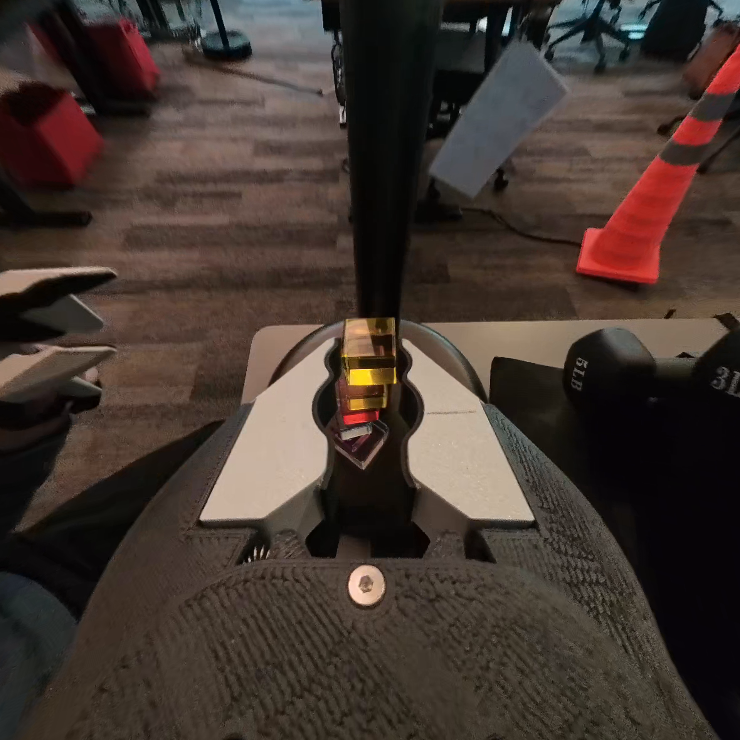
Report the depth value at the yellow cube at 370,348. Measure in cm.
About 14.1 centimetres.
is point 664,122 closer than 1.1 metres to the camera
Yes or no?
No.
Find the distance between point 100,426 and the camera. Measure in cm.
About 104.3 centimetres.
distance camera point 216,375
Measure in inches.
About 44.7 inches.
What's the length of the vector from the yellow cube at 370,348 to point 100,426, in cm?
About 129.4 centimetres.
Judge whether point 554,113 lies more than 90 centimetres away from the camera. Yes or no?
Yes.
